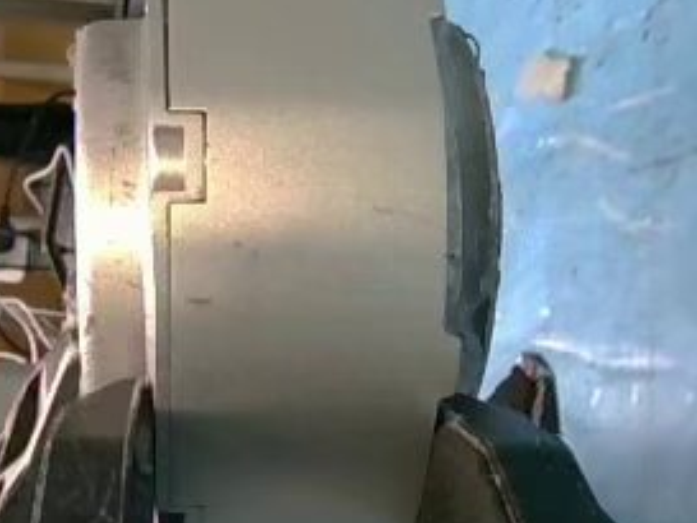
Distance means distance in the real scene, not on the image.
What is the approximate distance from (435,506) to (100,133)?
0.05 metres

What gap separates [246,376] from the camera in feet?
0.29

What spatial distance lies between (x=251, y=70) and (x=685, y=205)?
12.9 cm

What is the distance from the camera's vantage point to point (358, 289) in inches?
3.53

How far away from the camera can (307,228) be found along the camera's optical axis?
8.9cm

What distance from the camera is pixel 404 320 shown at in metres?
0.09

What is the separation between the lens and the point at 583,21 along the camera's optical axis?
237 millimetres

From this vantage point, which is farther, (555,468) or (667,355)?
(667,355)

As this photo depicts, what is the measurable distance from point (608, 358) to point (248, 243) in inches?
5.73

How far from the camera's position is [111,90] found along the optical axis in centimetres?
10.3

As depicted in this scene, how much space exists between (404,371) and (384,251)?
1.1 cm

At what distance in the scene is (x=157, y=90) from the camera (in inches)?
3.55

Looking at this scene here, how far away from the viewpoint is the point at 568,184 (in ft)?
0.78

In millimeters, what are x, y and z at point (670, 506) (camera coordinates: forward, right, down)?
(196, 58, 45)

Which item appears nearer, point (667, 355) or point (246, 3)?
point (246, 3)

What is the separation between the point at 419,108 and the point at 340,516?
3.9cm

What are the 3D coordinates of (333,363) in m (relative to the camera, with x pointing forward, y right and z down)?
(0.090, -0.001, 0.009)

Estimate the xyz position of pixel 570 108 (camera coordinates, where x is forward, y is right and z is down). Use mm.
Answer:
(240, 49, -34)

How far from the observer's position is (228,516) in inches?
3.73

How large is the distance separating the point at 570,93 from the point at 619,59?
18 millimetres
